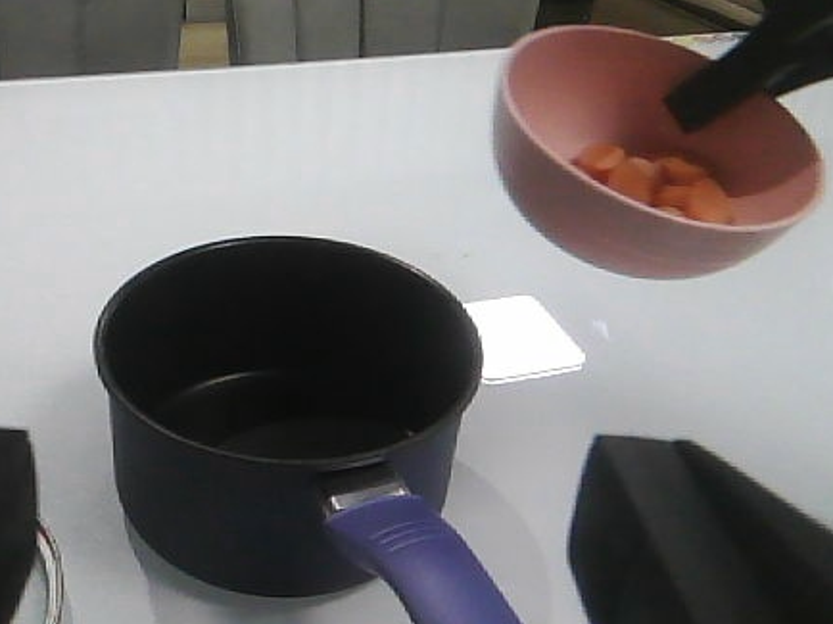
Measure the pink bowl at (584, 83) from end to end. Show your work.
Physical size ≈ 12.1 cm
Edge pixels: (497, 116), (814, 203)
Size in the image = √((814 − 497)² + (203 − 116)²) = 329 px
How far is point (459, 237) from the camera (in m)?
0.68
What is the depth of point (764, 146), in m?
0.39
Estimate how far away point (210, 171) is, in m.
0.74
